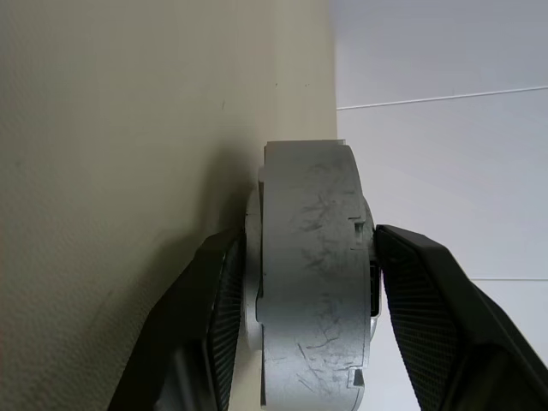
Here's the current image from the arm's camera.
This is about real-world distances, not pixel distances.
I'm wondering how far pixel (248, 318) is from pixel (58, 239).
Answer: About 5.3 cm apart.
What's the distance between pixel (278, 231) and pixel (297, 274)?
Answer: Just about 1.2 cm.
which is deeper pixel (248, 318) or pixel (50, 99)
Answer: I'd go with pixel (248, 318).
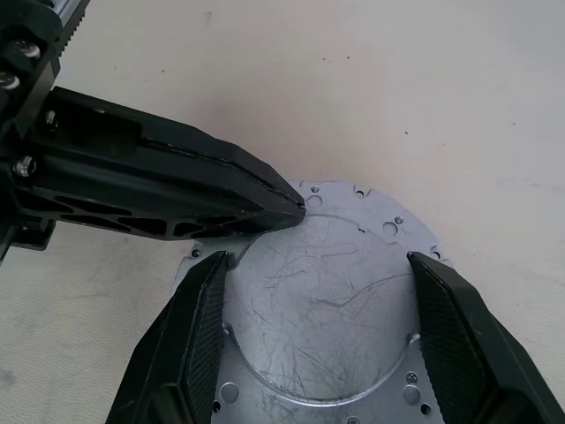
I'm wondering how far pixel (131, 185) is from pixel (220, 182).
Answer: About 2.1 cm apart.
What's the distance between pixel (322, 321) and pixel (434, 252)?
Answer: Just about 4.4 cm.
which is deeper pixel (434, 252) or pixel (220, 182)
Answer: I'd go with pixel (434, 252).
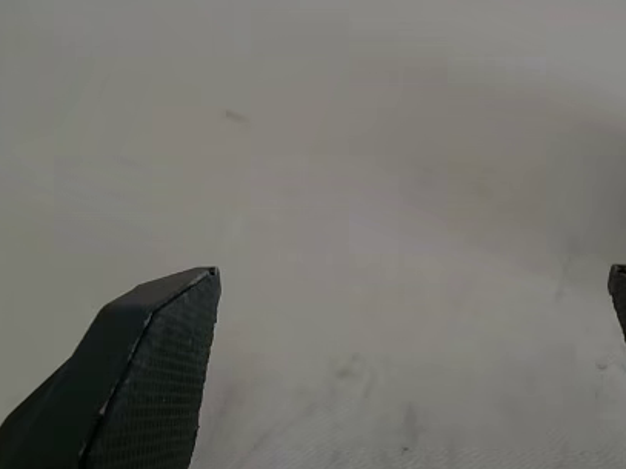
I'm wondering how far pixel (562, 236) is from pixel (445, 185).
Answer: About 4.1 cm apart.
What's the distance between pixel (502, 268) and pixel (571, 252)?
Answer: Just about 2.2 cm.
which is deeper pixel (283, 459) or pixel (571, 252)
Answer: I'd go with pixel (571, 252).
